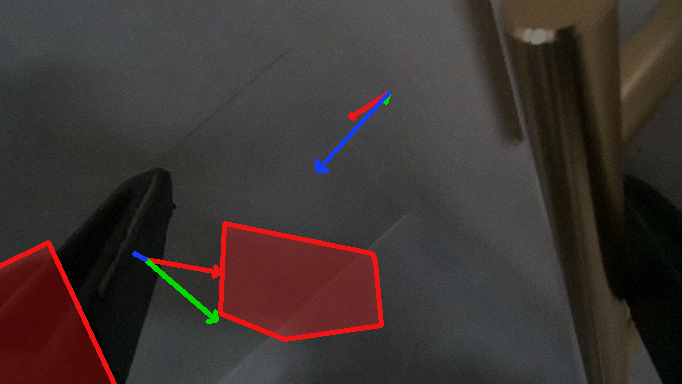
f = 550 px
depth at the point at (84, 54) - 55.7 cm
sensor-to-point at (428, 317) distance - 90.1 cm
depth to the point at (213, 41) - 61.0 cm
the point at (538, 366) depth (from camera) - 79.0 cm
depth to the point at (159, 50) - 58.9 cm
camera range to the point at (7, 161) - 57.6 cm
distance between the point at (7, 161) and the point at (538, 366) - 73.4 cm
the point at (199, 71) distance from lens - 62.1 cm
